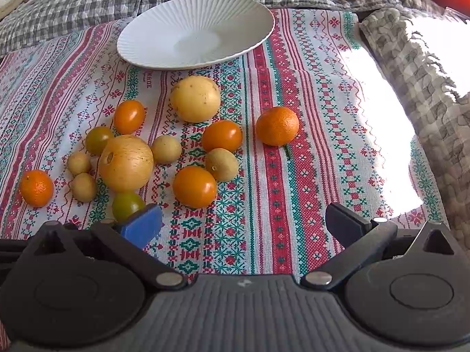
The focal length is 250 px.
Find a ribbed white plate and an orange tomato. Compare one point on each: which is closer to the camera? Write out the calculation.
Ribbed white plate: at (203, 30), depth ≈ 34.9 cm
Orange tomato: at (223, 134), depth ≈ 21.7 cm
Depths: 21.7 < 34.9
Closer: orange tomato
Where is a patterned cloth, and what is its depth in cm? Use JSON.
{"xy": [50, 92], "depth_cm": 28.8}
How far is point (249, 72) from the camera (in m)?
0.280
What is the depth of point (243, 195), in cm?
20.6
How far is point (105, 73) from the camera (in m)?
0.304
